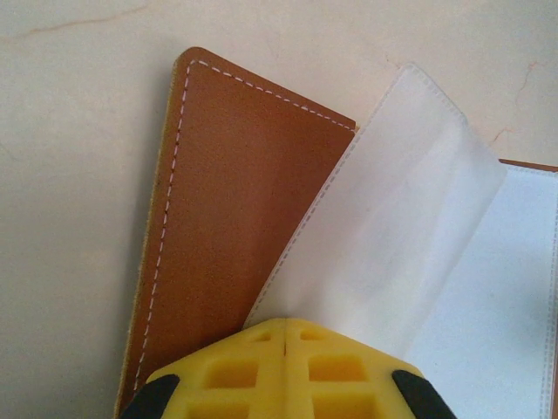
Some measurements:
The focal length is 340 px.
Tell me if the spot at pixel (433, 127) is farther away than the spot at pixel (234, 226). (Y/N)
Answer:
Y.
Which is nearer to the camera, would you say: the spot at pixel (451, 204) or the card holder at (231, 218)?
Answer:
The card holder at (231, 218).
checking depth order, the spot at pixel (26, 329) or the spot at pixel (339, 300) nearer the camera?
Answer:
The spot at pixel (26, 329).
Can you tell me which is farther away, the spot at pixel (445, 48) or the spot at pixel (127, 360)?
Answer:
The spot at pixel (445, 48).
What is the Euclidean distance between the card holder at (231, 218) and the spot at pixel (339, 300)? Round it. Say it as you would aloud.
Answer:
Four centimetres.
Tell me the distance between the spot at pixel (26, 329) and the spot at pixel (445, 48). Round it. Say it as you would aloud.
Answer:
Seventeen centimetres.
